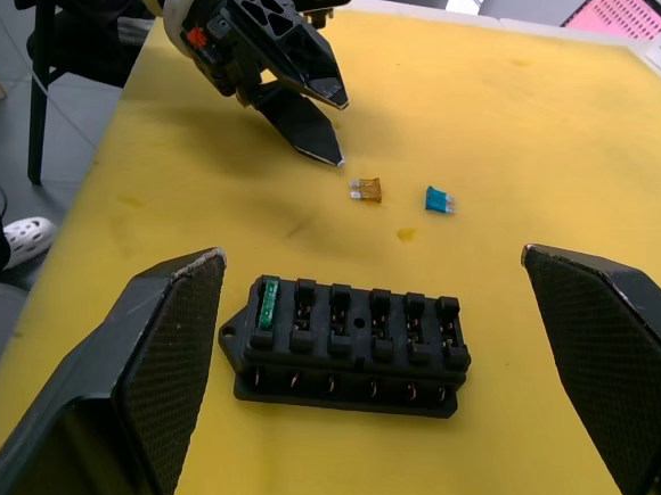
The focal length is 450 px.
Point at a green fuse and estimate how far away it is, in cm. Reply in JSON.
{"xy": [271, 285], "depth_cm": 17.9}
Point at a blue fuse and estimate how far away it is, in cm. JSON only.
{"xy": [439, 201], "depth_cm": 28.1}
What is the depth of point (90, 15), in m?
0.889
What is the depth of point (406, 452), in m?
0.180
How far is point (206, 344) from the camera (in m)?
0.090
